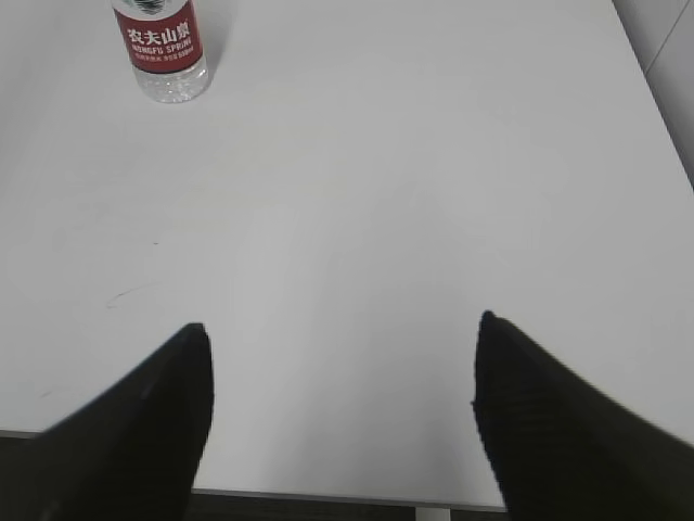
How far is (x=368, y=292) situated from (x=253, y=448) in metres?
0.127

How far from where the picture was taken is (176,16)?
0.425m

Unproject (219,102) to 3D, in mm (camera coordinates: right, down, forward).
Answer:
(-118, -126, 486)

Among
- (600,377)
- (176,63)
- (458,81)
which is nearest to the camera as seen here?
(600,377)

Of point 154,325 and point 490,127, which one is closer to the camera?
point 154,325

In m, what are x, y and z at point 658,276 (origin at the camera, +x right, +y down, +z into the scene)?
(0.227, 0.026, 0.394)

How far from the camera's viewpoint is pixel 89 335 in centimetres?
35.0

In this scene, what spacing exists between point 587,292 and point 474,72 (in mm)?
251

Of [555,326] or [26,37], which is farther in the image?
[26,37]

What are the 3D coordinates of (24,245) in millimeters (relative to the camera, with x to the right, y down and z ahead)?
(-235, 4, 388)

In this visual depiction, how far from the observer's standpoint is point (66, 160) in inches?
17.21

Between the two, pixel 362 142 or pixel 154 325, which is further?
pixel 362 142

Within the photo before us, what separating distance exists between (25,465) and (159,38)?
0.425m

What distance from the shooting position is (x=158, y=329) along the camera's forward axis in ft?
1.163

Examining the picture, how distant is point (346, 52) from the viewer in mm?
535

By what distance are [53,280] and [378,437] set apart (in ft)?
0.809

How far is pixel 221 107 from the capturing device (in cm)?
48.2

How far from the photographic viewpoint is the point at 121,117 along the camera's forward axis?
1.536ft

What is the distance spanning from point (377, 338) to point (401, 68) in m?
0.289

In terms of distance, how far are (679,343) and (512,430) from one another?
328mm

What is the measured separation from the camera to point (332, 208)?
419mm

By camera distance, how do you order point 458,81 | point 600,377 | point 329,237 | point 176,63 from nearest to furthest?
point 600,377, point 329,237, point 176,63, point 458,81

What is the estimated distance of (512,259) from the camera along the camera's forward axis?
397 mm
